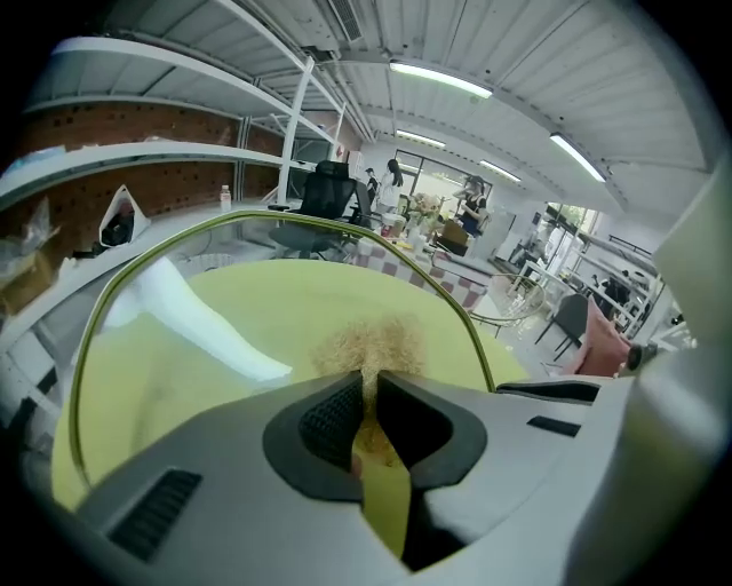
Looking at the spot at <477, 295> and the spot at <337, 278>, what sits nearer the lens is the spot at <337, 278>.
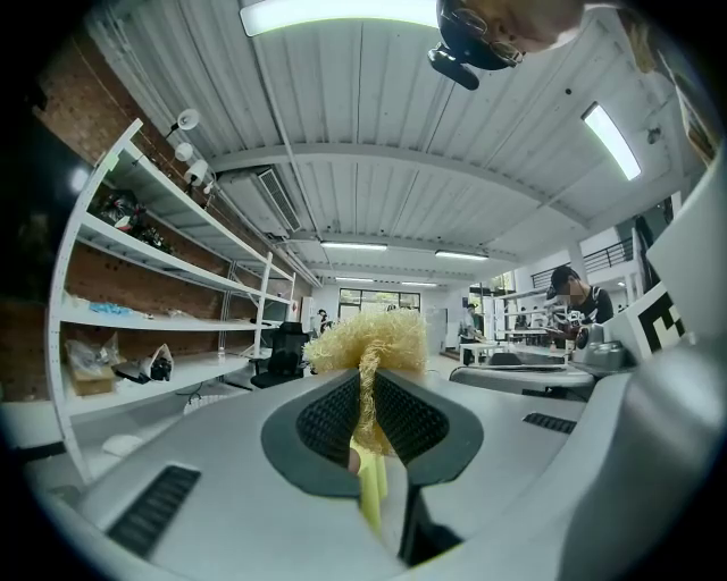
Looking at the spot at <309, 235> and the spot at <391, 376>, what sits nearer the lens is the spot at <391, 376>.
